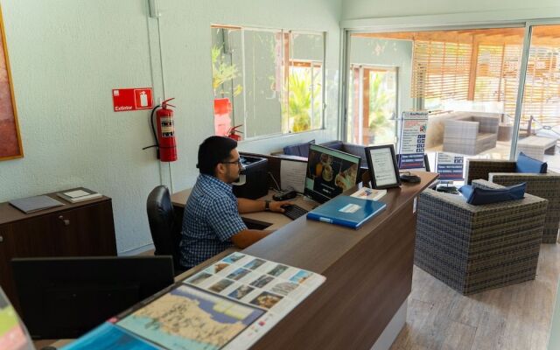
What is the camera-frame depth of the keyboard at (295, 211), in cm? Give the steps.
Opposite edges: (283, 212), (307, 212)
True size across the view ≈ 15.6 cm
Apparent size = 307 - 283 = 24 px
Focal length ≈ 420 px
Distance from the camera = focal length * true size / apparent size = 420 * 15.6 / 24 = 273.0 cm
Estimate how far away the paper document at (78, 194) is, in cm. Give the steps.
Opposite edges: (63, 193), (89, 193)
True size across the view ≈ 19.8 cm
Apparent size = 89 - 63 = 26 px
Distance from the camera = focal length * true size / apparent size = 420 * 19.8 / 26 = 319.8 cm
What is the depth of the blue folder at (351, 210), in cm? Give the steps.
Opposite edges: (306, 217), (385, 204)
True size across the view ≈ 39.3 cm
Apparent size = sqrt((385 - 306)^2 + (217 - 204)^2) = 80 px
Distance from the camera = focal length * true size / apparent size = 420 * 39.3 / 80 = 206.3 cm
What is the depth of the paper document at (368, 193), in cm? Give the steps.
Opposite edges: (350, 196), (386, 190)
True size across the view ≈ 21.0 cm
Apparent size = sqrt((386 - 350)^2 + (196 - 190)^2) = 36 px
Distance from the camera = focal length * true size / apparent size = 420 * 21.0 / 36 = 245.0 cm
